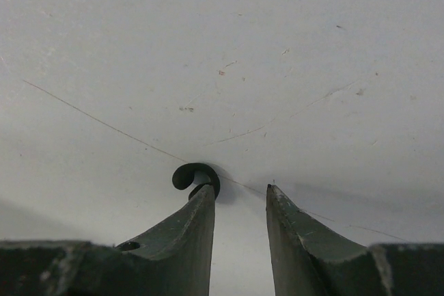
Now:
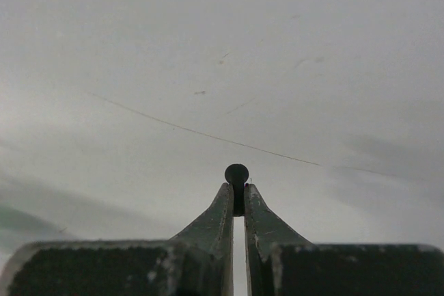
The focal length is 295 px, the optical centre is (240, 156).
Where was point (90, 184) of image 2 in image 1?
[31, 197]
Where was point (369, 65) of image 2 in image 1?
[427, 112]
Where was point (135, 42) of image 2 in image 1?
[99, 24]
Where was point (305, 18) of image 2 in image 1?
[354, 32]
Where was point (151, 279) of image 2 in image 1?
on the gripper
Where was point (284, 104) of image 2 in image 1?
[300, 142]
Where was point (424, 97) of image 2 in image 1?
out of view
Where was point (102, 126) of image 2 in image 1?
[47, 129]
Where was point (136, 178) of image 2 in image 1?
[93, 199]
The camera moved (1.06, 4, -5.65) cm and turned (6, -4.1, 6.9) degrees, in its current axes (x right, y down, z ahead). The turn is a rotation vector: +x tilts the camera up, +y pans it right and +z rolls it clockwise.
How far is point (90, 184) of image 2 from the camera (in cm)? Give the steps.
In image 1: (31, 197)
Lens distortion: small
Corrected for the turn = (31, 197) rotated by (-6, 4.1, -6.9) degrees = (65, 250)
Shift in y = 250 − 184 = 66 px
Pixels from centre = 250 − 156 = 94 px
Depth = (focal length × move down − pixels from centre × move ahead) / shift = (295 × 4 − 94 × (-5.65)) / 66 = (1180 − (-531.1)) / 66 = 1711.1 / 66 = 25.9 cm
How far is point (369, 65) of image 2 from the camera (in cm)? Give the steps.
In image 1: (427, 112)
Lens distortion: small
Corrected for the turn = (427, 112) rotated by (-6, 4.1, -6.9) degrees = (450, 118)
Shift in x = 450 − 369 = 81 px
Pixels from centre = 450 − 240 = 210 px
Depth = (focal length × move right − pixels from centre × move ahead) / shift = (295 × 1.06 − 210 × (-5.65)) / 81 = (312.7 − (-1186.5)) / 81 = 1499.2 / 81 = 18.5 cm
